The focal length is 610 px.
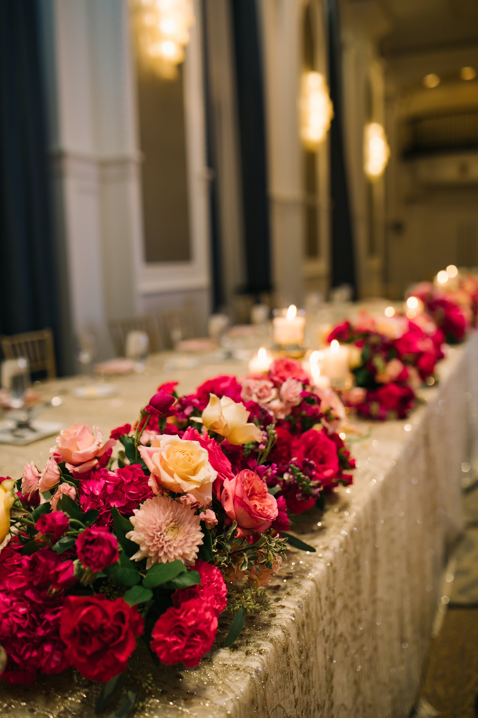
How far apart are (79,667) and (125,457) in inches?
11.8

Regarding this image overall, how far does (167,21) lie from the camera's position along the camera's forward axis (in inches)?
172

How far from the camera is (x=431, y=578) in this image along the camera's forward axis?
5.96ft

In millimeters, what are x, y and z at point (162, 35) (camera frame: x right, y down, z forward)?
(-559, -2369, 4461)

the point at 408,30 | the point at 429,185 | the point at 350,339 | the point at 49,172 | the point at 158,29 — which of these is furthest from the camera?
the point at 429,185

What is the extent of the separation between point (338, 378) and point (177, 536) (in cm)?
102

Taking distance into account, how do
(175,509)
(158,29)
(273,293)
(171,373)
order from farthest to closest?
(273,293), (158,29), (171,373), (175,509)

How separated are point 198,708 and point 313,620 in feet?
0.86

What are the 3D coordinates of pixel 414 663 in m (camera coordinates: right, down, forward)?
(0.44, 0.76, 1.51)

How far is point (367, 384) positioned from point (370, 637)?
0.76 m

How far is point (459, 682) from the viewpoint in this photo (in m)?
1.71

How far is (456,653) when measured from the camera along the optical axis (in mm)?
1841

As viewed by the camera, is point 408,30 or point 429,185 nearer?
point 408,30

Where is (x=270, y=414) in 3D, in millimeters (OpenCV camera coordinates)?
(47, 83, 908)

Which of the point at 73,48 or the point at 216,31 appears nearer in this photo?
the point at 73,48

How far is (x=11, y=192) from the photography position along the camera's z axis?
11.3ft

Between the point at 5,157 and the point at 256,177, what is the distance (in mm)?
3011

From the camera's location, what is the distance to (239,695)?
1.96ft

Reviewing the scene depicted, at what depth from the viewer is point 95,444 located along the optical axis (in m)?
0.71

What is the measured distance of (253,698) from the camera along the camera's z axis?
2.03 ft

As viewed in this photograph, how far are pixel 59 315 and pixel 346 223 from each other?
5.41 m

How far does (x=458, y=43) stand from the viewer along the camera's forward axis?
11.1 m

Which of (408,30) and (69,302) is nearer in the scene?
(69,302)
